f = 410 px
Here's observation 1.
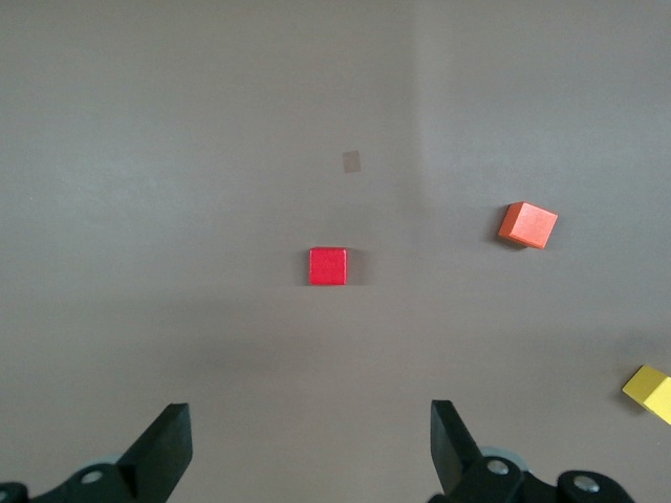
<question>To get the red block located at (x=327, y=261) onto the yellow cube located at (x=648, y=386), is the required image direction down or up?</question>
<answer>Down</answer>
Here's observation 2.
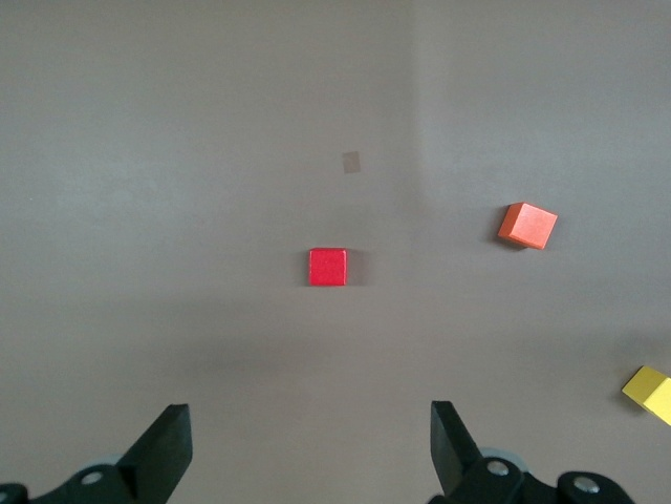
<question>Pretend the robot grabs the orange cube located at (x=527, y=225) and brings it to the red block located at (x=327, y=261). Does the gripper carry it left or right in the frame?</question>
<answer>Left</answer>
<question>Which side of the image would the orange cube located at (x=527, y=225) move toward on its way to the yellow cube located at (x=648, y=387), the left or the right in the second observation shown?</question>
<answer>Right</answer>
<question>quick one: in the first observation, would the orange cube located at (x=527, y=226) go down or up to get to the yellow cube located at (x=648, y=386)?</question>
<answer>Down</answer>
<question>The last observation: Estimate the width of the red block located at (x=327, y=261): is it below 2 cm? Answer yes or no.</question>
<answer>No</answer>
